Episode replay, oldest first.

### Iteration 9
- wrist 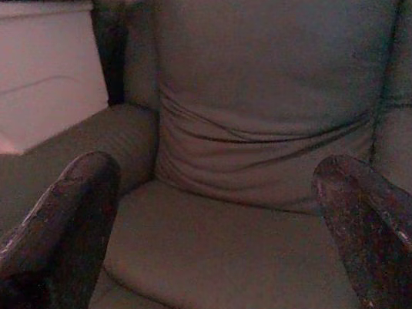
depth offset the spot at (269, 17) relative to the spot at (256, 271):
82 mm
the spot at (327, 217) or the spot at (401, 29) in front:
The spot at (327, 217)
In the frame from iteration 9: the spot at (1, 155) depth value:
686 mm

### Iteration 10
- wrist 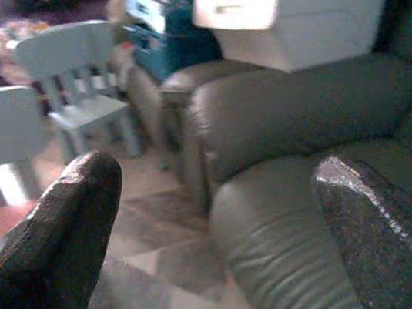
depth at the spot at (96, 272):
83 mm
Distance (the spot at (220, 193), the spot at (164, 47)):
553 mm

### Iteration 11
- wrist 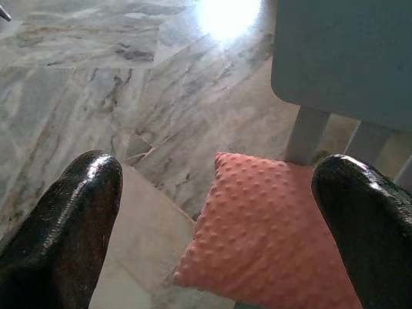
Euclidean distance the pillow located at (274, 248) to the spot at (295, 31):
288 mm
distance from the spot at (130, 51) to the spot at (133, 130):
448 mm
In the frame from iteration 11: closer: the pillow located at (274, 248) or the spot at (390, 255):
The spot at (390, 255)
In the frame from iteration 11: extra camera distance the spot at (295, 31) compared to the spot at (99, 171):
318 mm
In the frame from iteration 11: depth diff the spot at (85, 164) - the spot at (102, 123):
-979 mm
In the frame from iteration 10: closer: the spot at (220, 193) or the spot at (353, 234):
The spot at (353, 234)
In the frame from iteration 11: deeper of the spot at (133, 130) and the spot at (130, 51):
The spot at (130, 51)
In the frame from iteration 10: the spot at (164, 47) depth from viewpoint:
996 mm
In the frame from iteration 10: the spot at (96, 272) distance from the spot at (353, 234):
68 mm
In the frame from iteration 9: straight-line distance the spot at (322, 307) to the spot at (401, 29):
519 mm
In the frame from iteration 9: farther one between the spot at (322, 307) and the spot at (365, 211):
The spot at (322, 307)
